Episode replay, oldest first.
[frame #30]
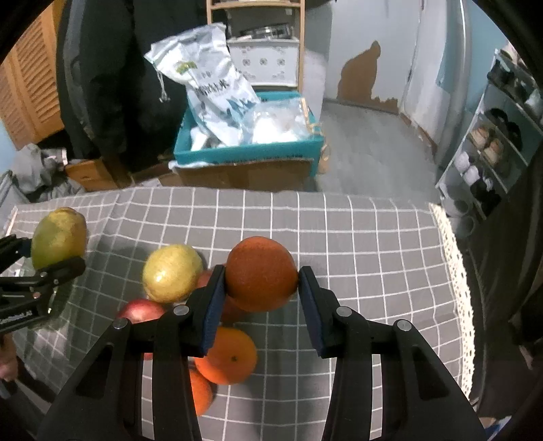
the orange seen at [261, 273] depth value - 9.9 centimeters.
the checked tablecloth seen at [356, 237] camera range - 28.4 centimeters.
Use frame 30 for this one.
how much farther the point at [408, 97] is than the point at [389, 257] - 88.7 centimeters.
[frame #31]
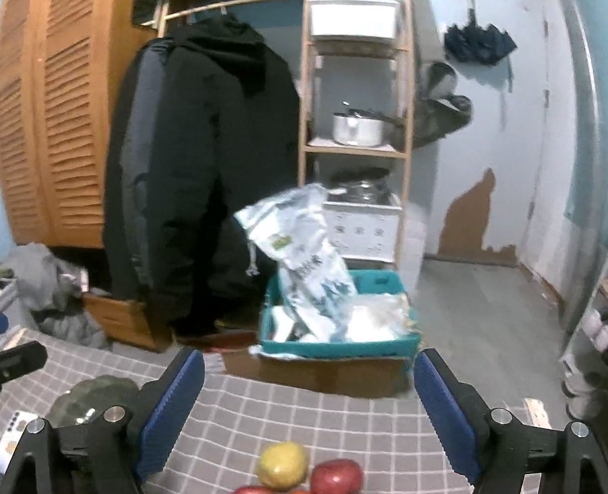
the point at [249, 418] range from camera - 41.9 centimeters.
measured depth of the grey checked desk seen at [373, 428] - 40.3 centimeters.
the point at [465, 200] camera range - 155.0 centimeters.
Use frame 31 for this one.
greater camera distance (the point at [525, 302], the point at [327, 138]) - The point at [525, 302].
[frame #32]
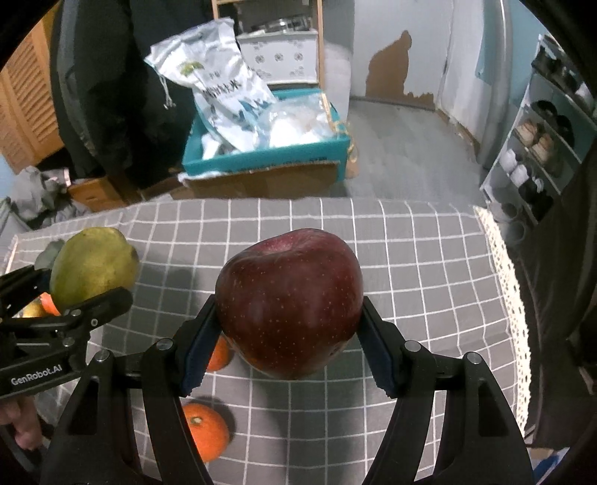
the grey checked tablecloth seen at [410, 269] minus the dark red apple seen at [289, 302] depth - 18.1 centimeters.
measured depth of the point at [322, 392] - 19.7 centimeters.
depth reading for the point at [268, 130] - 45.4 centimeters.
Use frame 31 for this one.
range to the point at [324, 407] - 43.5 centimeters.
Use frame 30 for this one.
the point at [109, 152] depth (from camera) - 48.7 centimeters.
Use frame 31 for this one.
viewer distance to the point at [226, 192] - 68.8 centimeters.
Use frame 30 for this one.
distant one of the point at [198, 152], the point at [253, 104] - The point at [253, 104].
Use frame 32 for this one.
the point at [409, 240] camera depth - 26.9 centimeters.
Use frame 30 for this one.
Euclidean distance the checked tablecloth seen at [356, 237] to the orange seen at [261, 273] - 23.0 centimeters.
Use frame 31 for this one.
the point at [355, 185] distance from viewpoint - 92.5 centimeters.
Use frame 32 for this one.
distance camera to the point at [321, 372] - 21.0 centimeters.
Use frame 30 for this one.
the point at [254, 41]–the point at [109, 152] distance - 54.9 centimeters.
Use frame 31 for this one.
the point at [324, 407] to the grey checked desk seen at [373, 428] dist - 8.5 centimeters.
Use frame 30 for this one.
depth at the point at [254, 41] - 45.6 centimeters.
